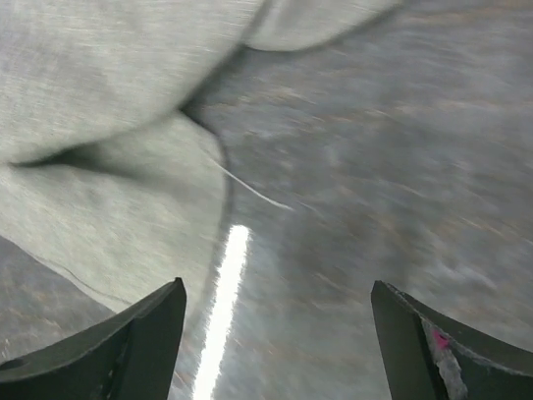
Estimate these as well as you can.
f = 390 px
How deep is the cloth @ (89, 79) relative to the fingertips, in the gripper's pointing direction? (in inches) Number only.
5
left or right of the jaws: the cloth
left
